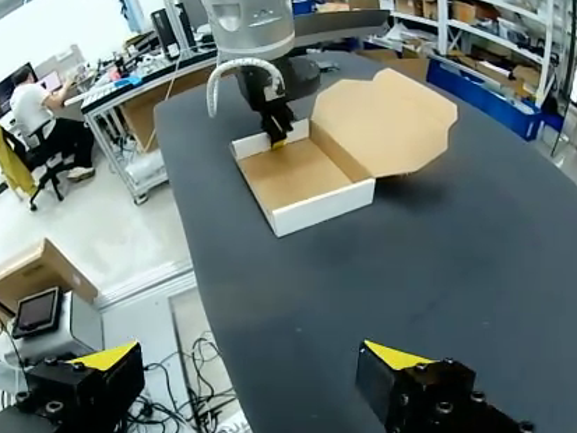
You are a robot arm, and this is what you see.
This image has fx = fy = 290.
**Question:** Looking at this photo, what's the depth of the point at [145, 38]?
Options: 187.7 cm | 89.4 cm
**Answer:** 187.7 cm

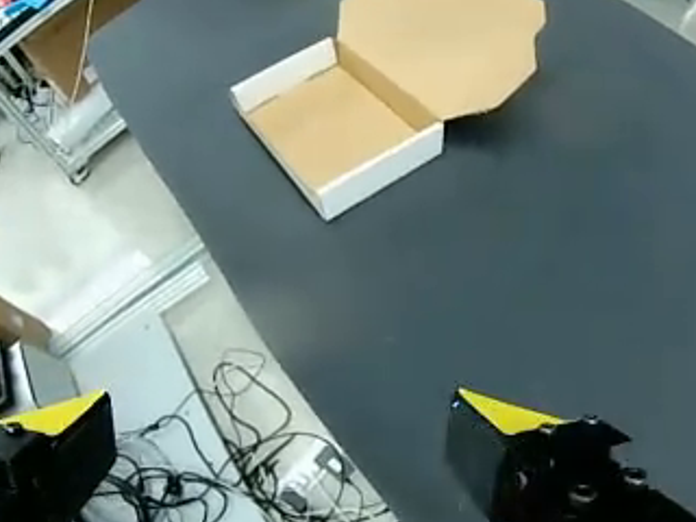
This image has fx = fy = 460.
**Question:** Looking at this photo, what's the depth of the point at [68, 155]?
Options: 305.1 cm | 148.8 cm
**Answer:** 148.8 cm

